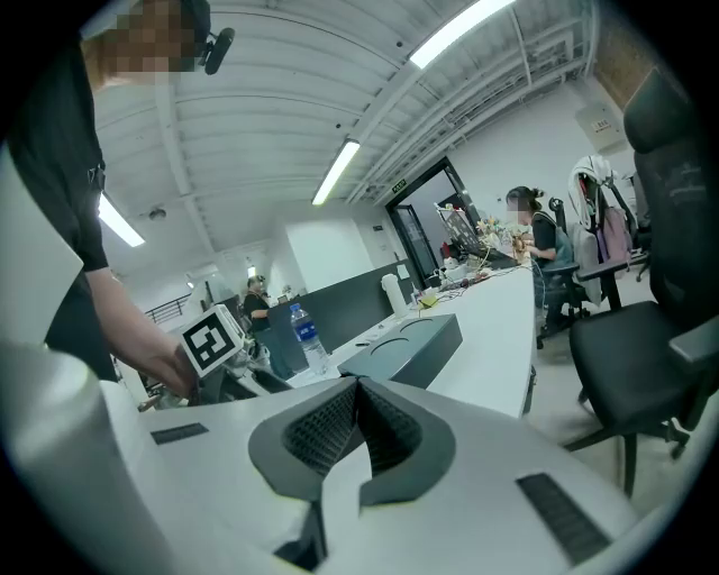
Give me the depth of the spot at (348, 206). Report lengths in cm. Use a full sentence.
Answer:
The spot at (348, 206) appears at a camera distance of 328.7cm.
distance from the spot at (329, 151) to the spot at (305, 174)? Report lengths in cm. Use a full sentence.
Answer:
From the spot at (329, 151) to the spot at (305, 174) it is 52.9cm.
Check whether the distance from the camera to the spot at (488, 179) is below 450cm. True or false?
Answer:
true
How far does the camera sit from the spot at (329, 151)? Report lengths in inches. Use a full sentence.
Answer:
Along the camera's viewing axis, the spot at (329, 151) is 77.8in out.
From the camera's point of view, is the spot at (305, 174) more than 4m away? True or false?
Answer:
false
